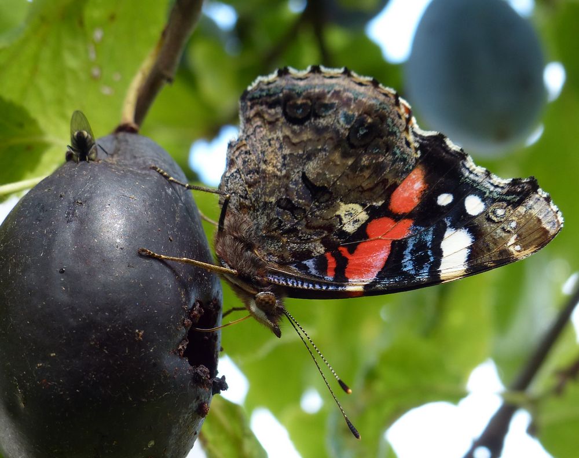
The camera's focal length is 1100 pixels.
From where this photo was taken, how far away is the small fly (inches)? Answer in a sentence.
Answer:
Along the camera's viewing axis, the small fly is 4.1 inches out.
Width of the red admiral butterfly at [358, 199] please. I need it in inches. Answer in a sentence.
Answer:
To fit around the red admiral butterfly at [358, 199], the fingers should spread 1.4 inches.
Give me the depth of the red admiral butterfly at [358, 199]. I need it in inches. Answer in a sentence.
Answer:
The camera depth at the red admiral butterfly at [358, 199] is 4.7 inches.
